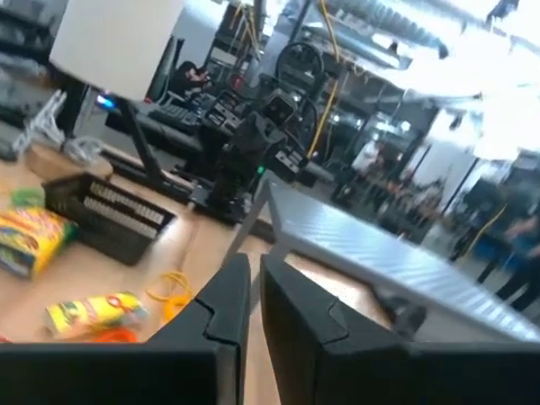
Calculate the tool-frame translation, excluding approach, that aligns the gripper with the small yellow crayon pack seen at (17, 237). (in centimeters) 22 centimeters left, 10 centimeters down.
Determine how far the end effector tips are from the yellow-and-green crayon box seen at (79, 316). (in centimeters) ~25 centimeters.
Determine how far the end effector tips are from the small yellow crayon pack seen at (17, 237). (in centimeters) ~33 centimeters.
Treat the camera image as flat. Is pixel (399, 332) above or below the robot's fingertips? Below.
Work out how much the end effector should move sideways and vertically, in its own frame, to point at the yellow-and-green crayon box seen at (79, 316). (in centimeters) 13 centimeters left, 14 centimeters down.
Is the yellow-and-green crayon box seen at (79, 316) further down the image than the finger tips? Yes.
